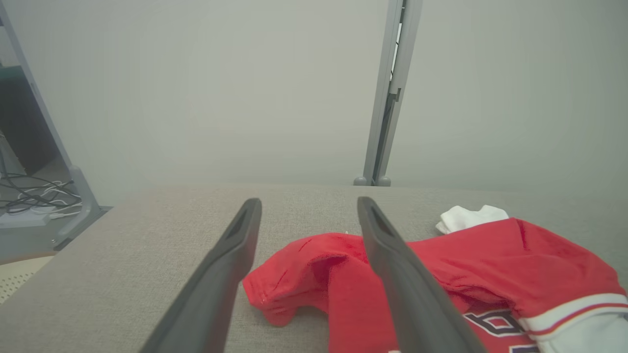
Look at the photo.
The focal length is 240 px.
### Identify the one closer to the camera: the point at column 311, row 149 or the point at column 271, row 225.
the point at column 271, row 225

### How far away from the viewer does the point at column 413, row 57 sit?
57.5 centimetres

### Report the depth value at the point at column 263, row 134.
68.5 centimetres

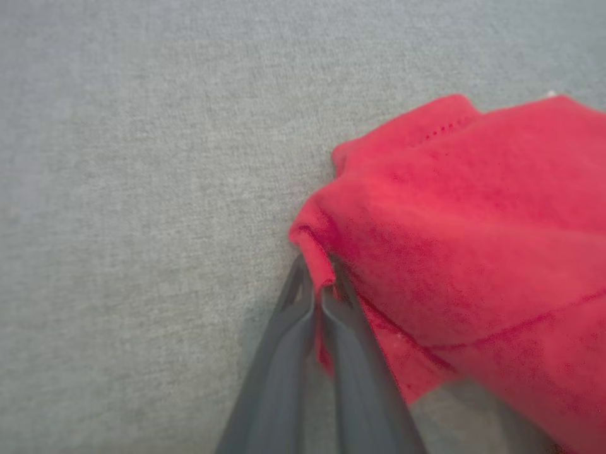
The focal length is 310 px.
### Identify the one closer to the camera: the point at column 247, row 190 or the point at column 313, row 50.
the point at column 247, row 190

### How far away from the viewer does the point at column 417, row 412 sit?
8.6 centimetres

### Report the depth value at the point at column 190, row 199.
10.4 centimetres

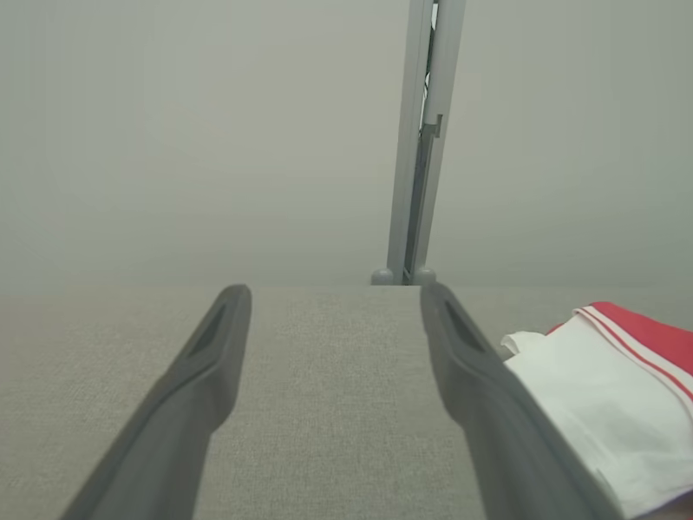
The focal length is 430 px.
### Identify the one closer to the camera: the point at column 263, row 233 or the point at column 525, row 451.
the point at column 525, row 451

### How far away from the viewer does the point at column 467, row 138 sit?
65.5 centimetres

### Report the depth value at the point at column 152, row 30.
56.7 centimetres

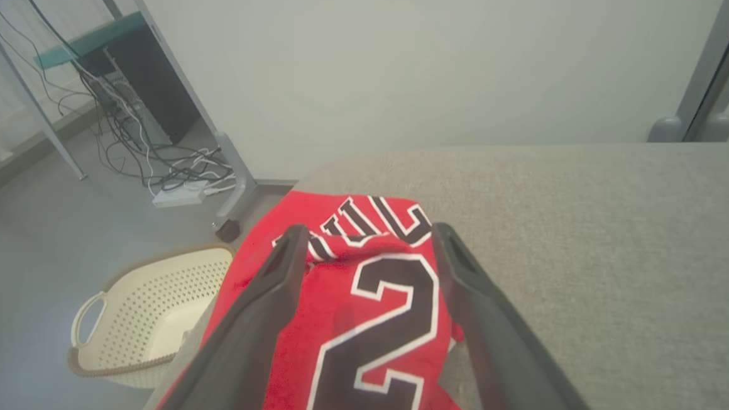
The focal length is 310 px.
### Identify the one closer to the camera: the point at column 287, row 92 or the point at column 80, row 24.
the point at column 287, row 92

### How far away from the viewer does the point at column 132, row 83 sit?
127.2 centimetres

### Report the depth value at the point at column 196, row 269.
67.2 centimetres

